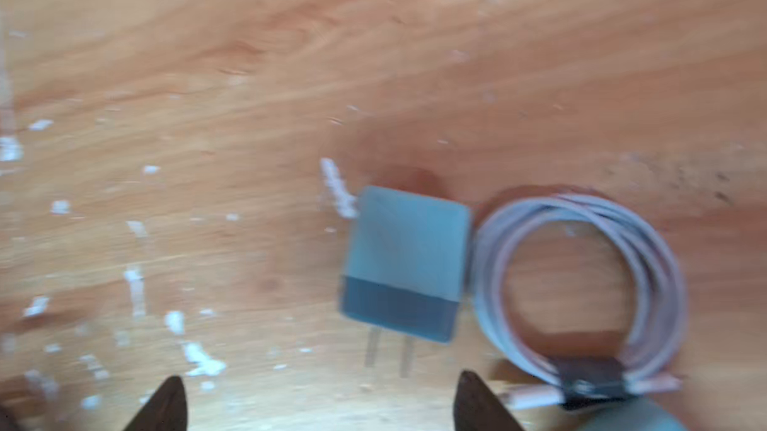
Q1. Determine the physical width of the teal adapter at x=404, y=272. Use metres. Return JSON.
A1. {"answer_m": 0.042}

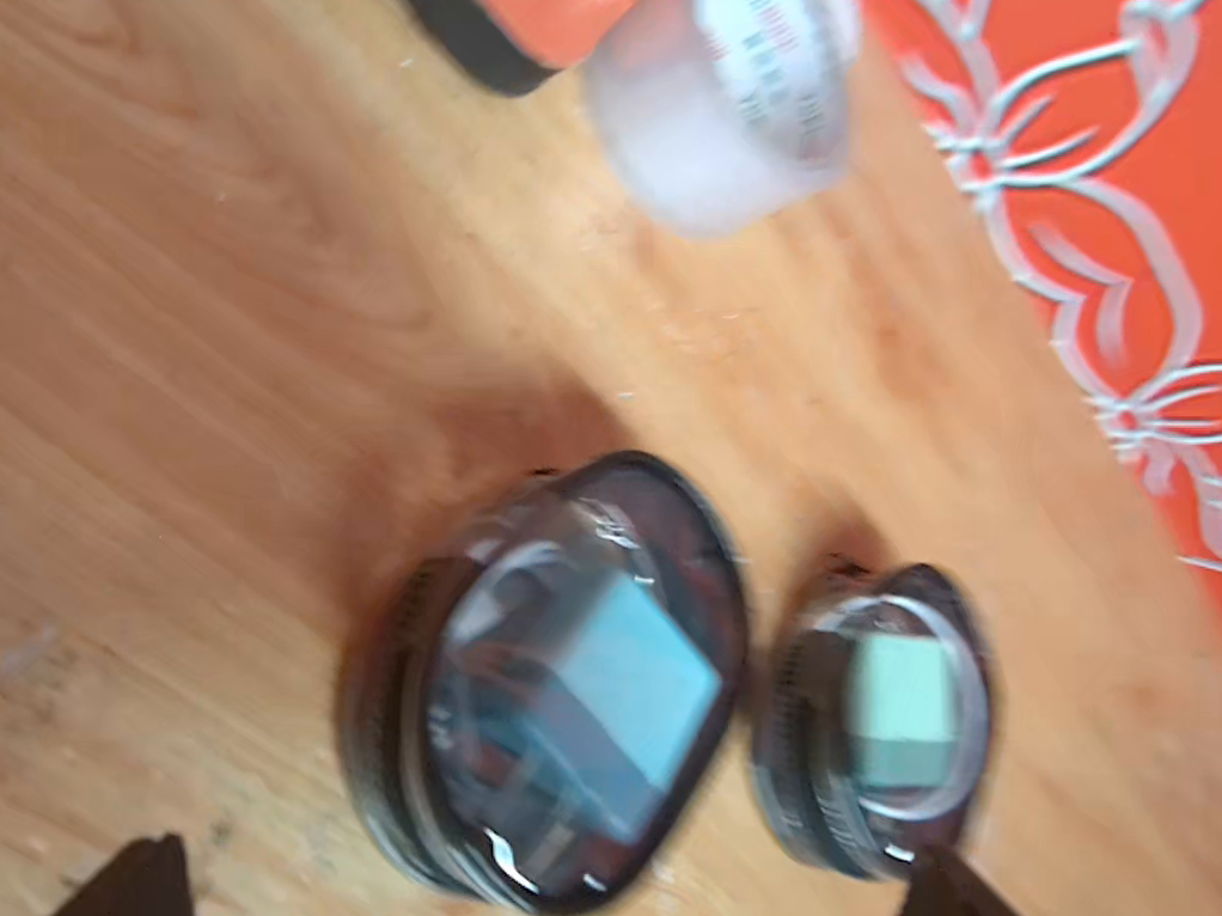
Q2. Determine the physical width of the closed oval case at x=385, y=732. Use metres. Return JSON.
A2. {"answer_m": 0.083}

